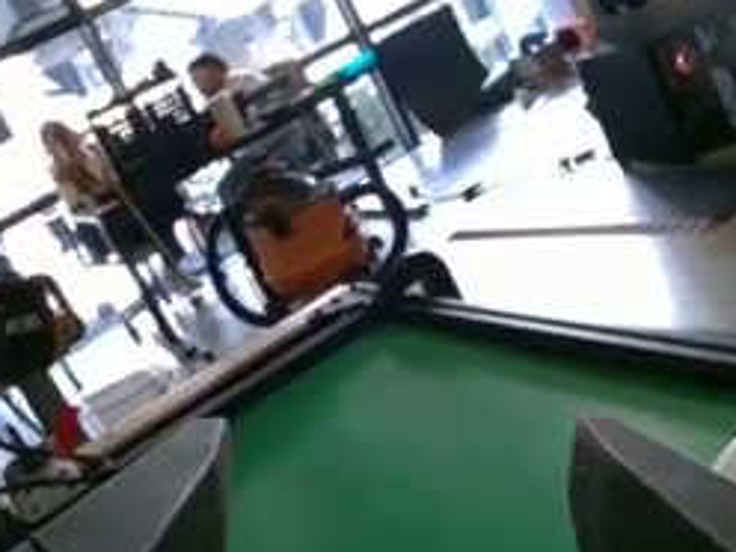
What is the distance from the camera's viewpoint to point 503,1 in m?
4.397

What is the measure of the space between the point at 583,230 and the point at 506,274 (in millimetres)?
276

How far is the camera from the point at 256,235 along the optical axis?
3.251 meters

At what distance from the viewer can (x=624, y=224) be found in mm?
2879

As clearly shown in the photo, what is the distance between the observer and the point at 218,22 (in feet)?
14.097

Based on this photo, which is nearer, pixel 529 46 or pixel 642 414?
pixel 642 414

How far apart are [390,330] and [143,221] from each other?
2.930m

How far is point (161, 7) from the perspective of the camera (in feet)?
13.856

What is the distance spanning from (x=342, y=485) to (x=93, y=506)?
0.442 meters

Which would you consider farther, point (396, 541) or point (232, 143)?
point (232, 143)

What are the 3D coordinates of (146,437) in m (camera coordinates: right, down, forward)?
(-0.173, 0.126, 0.746)

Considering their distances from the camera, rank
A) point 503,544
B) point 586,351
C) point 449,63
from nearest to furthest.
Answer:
1. point 503,544
2. point 586,351
3. point 449,63

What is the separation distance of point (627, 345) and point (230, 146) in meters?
3.146

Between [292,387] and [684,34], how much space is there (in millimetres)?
2904

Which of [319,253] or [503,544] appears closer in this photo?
[503,544]

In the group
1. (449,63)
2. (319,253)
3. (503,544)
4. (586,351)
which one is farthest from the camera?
(449,63)

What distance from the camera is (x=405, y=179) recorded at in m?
3.812

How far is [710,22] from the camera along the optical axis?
3238mm

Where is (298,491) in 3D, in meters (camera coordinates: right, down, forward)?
(-0.039, 0.120, 0.534)

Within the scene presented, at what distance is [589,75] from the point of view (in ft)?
11.441

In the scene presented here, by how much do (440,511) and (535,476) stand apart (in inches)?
1.85

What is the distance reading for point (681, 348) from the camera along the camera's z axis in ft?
1.626

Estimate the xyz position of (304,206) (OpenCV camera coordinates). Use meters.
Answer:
(-0.219, -0.233, 3.273)
